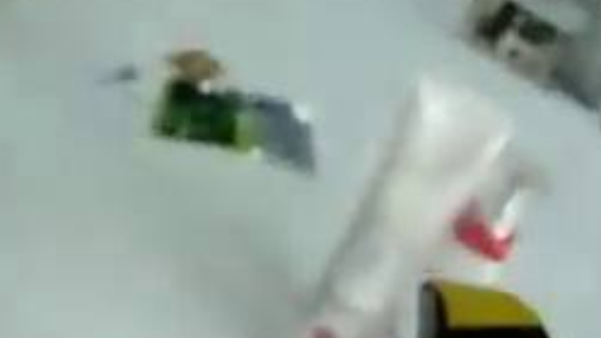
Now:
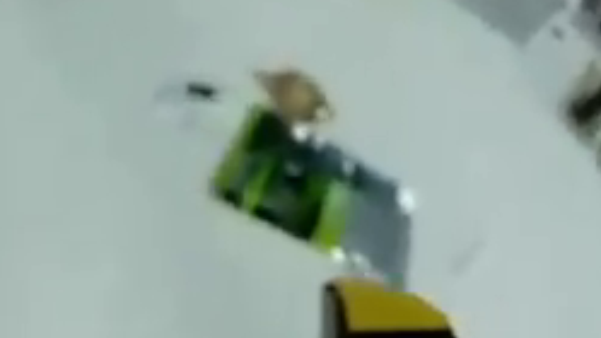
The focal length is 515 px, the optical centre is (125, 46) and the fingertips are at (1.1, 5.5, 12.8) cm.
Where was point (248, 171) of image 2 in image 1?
[175, 115]
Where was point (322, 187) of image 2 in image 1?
[231, 115]
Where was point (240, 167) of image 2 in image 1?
[168, 114]
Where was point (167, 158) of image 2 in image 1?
[112, 122]
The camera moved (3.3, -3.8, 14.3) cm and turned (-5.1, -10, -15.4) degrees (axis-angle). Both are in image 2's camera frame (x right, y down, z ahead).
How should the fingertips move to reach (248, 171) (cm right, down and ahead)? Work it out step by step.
Match in image 1: (175, 115)
Lens distortion: small
Corrected for the turn = (175, 115) rotated by (5.1, 10, 15.4) degrees = (252, 94)
Shift in y = 94 - 171 = -77 px
Pixels from centre = 94 - 46 = 48 px
Depth = (focal length × move down - pixels from centre × move ahead) / shift = (515 × (-3.8) - 48 × 14.3) / (-77) = (-1957 - 686.4) / (-77) = -2643.4 / (-77) = 34.3 cm
Right of the camera ≈ 8.6 cm
Down from the camera ≈ 8.7 cm
From the fingertips = (right, down, depth) - fingertips = (8.6, 8.7, 34.3) - (1.1, 5.5, 12.8) = (7.5, 3.2, 21.5) cm
Between the fingers? no
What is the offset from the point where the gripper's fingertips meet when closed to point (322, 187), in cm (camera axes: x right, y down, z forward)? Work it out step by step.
Match in image 1: (231, 115)
Lens distortion: too large to triangulate
Estimated depth ≈ 34.3 cm
Right of the camera ≈ 14.2 cm
Down from the camera ≈ 10.2 cm
From the fingertips = (right, down, depth) - fingertips = (14.2, 10.2, 34.3) - (1.1, 5.5, 12.8) = (13.1, 4.7, 21.5) cm
Between the fingers? no
